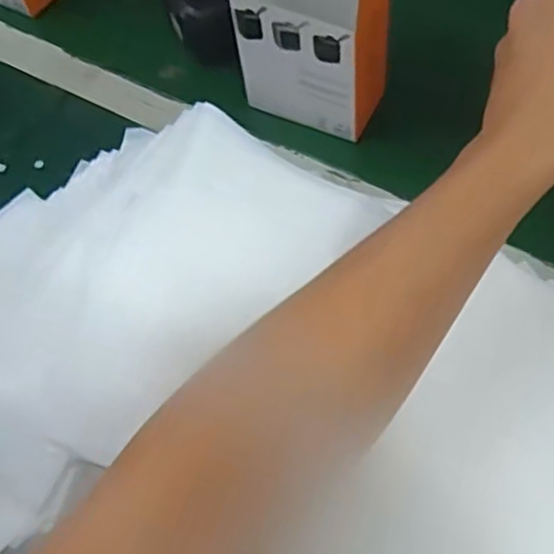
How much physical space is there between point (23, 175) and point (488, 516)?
423 millimetres

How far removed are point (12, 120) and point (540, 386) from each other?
463 mm

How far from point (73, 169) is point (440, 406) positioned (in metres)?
0.326

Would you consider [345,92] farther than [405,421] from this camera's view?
Yes

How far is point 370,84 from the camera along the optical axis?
0.524 m

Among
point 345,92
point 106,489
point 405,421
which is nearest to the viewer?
point 106,489

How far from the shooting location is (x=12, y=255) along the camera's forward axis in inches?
18.73

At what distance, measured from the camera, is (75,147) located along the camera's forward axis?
555 mm

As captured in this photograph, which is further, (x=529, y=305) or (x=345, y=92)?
(x=345, y=92)

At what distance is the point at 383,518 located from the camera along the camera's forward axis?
1.211 feet

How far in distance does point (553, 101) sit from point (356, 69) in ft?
0.630

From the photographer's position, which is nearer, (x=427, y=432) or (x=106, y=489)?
(x=106, y=489)

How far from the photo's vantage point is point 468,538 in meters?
0.364

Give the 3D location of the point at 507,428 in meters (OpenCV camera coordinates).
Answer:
(0.142, 0.093, 0.396)

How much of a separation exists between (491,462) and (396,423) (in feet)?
0.200

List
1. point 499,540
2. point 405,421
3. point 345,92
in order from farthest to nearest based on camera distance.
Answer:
point 345,92, point 405,421, point 499,540

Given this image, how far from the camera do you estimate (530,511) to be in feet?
1.210

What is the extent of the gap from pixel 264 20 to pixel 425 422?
29.7 cm

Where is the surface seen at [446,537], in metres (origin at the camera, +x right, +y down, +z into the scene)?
(0.096, 0.147, 0.365)

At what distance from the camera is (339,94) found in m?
0.505

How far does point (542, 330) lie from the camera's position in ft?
1.390

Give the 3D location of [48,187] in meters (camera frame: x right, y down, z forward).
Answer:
(-0.169, -0.067, 0.534)

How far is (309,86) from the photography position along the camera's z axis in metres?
0.516
